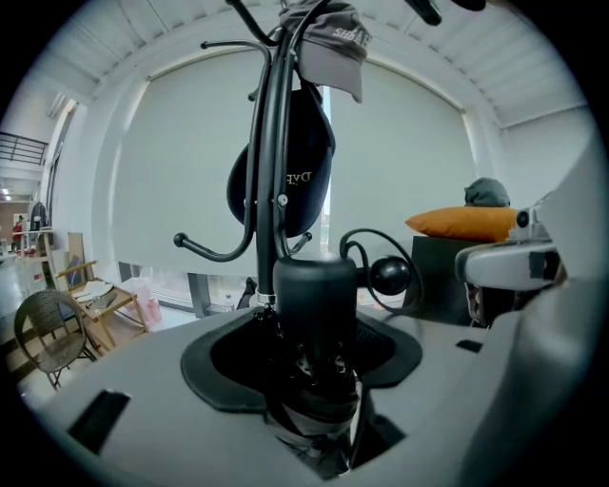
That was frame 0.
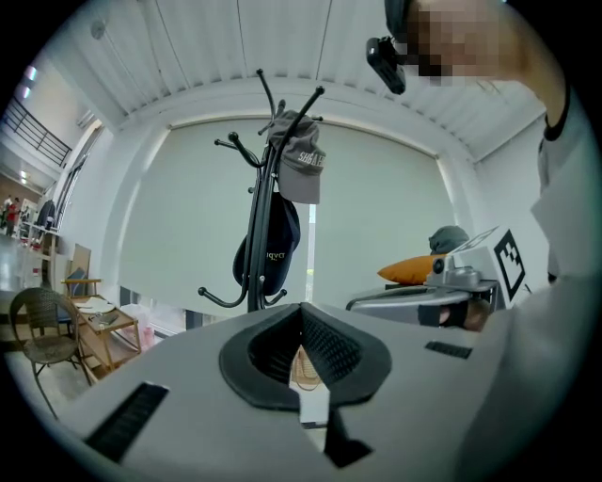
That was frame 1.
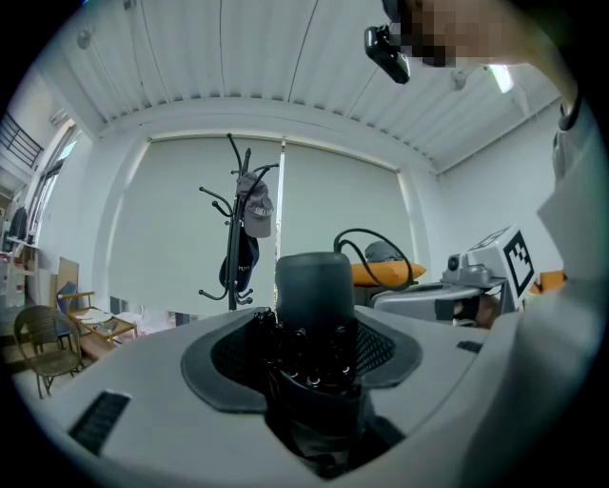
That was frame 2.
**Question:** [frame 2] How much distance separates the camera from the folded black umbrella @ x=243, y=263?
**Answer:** 58.0 centimetres

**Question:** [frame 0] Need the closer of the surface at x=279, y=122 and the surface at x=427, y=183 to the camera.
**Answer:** The surface at x=279, y=122

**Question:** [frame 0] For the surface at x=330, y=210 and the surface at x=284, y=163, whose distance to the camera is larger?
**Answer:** The surface at x=330, y=210

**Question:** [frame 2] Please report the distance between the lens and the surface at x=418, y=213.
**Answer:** 168.2 centimetres

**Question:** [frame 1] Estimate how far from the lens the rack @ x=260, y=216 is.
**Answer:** 31.0 centimetres

